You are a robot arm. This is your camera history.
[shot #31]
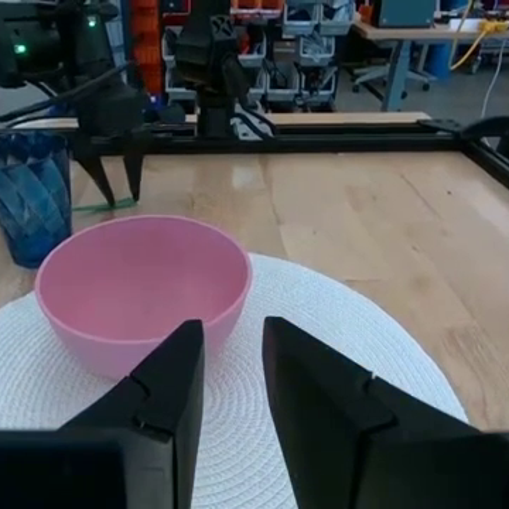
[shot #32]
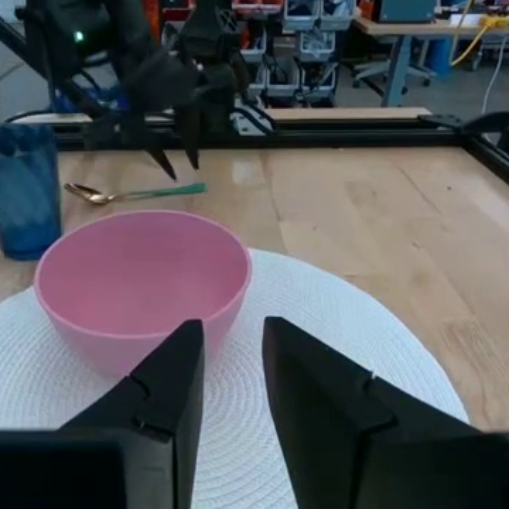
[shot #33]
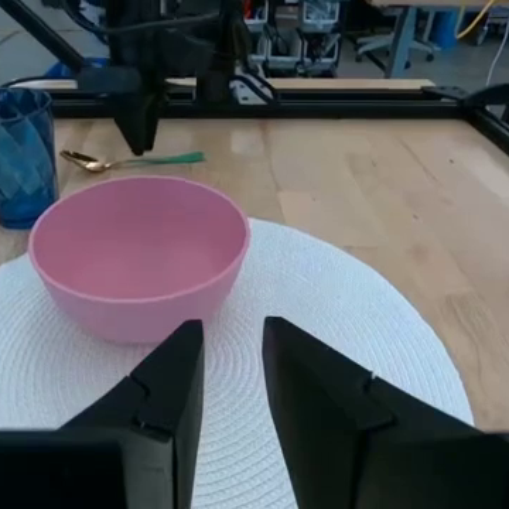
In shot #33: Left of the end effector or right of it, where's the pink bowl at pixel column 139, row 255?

left

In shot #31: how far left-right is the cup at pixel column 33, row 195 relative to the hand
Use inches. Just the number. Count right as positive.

-6.0

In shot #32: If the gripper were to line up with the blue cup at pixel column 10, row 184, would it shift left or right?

left

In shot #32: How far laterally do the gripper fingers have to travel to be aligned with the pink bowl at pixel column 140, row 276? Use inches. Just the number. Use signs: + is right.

-2.0

